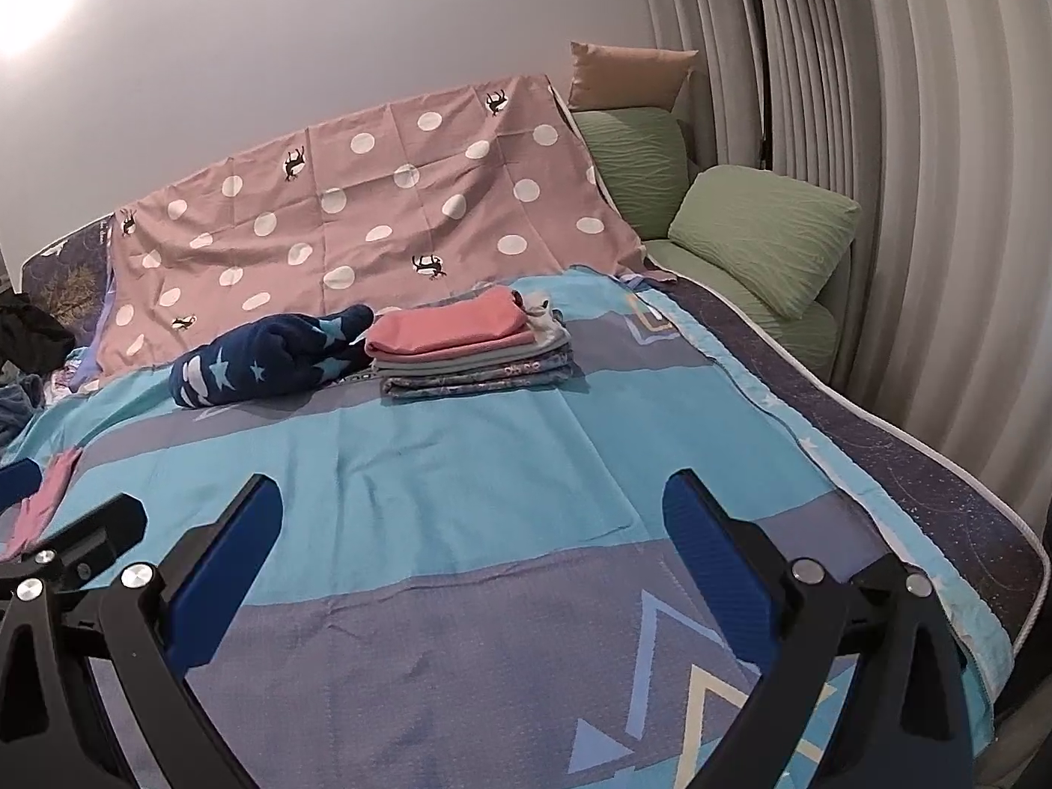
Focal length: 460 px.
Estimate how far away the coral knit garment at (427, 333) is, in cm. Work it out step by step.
Physical span ≈ 18.6 cm
Edge pixels: (366, 347), (524, 312)
Span in the image = √((524 − 366)² + (347 − 312)²) = 162 px
Distance from the camera = focal length × physical span ÷ span in the image = 460 × 18.6 ÷ 162 = 52.8 cm
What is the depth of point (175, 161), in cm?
116.3
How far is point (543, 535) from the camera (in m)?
0.319
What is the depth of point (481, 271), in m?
0.996
